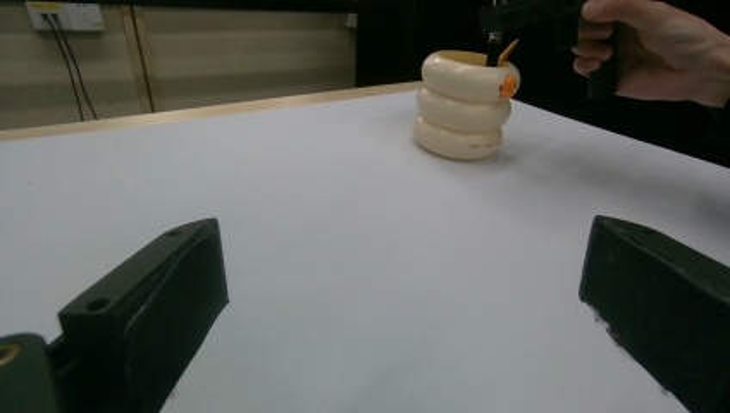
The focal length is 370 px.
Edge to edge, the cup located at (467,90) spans 96 mm.
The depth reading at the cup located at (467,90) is 363 mm.
